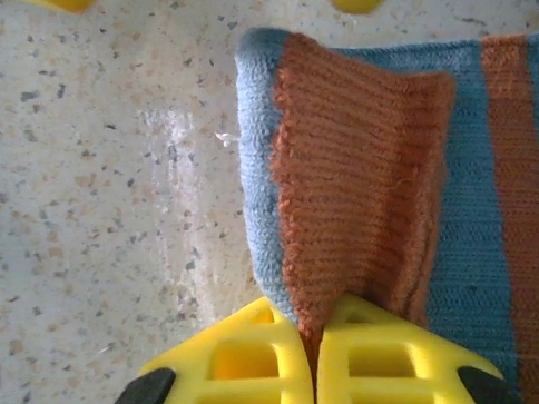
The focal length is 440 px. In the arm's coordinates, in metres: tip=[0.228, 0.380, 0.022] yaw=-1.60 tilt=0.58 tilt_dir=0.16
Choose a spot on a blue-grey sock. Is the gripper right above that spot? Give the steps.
Blue-grey sock: at (486, 202)
Where the gripper would land: (321, 309)
Gap right in the image ≈ 0.037 m
Gap up in the image ≈ 0.025 m
Image right, in the arm's axes = (cos(yaw), sin(yaw)) = (cos(-1.60), sin(-1.60)) = (-0.029, -1.000)
Image up, in the arm's axes = (-sin(yaw), cos(yaw)) = (1.000, -0.029)
Move = gap right × image right + gap up × image up = 0.037 × (-0.029, -1.000) + 0.025 × (1.000, -0.029) = (0.024, -0.038) m
Target = tip + move = (0.228, 0.380) + (0.024, -0.038) = (0.252, 0.342) m
Distance to move = √(0.024² + (-0.038)²) = 0.045 m
Lined up (within 0.02 m)? 0.045 ≥ 0.02, so no
